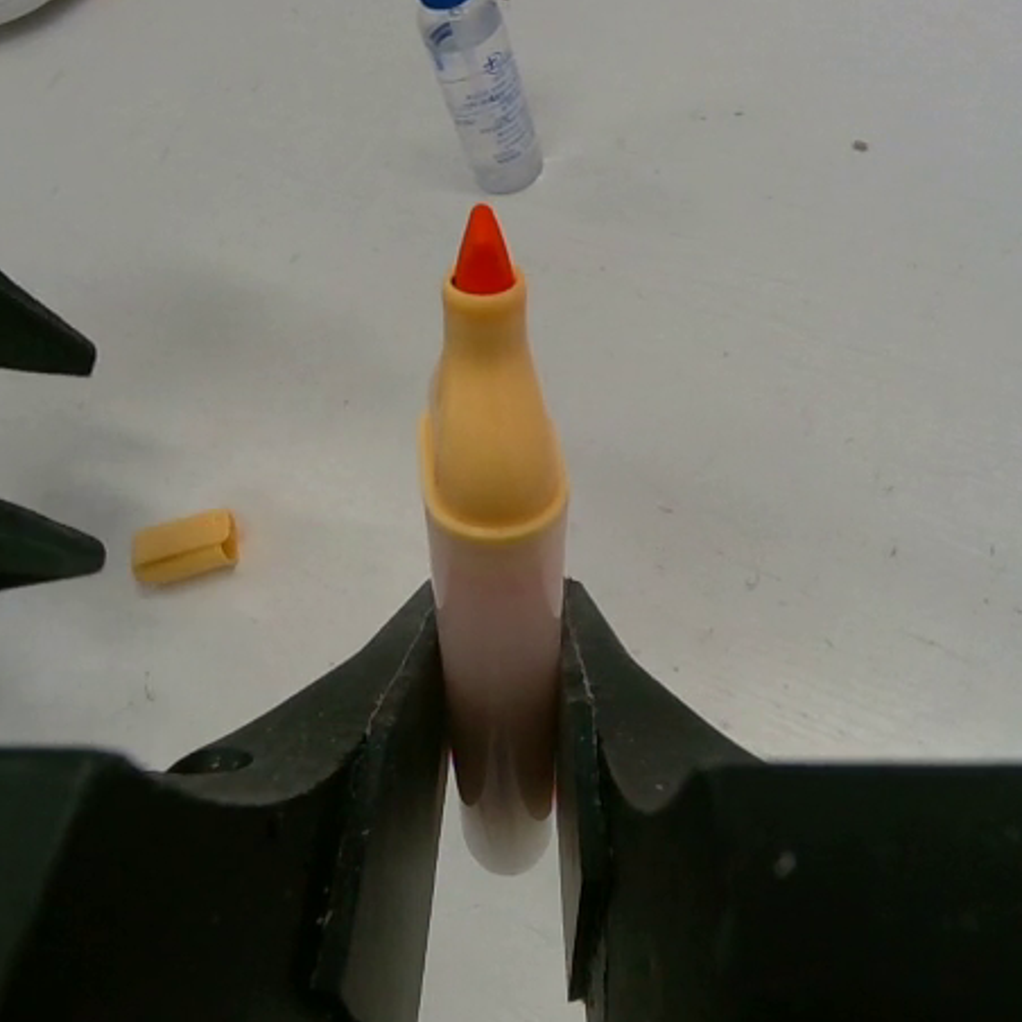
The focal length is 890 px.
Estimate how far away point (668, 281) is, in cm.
35.9
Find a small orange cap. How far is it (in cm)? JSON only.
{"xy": [484, 265], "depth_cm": 7.4}
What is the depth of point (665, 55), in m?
0.412
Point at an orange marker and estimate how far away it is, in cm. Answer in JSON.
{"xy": [494, 478], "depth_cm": 8.5}
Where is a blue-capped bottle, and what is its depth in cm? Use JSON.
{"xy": [460, 16], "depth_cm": 32.2}
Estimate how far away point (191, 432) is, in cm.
38.0
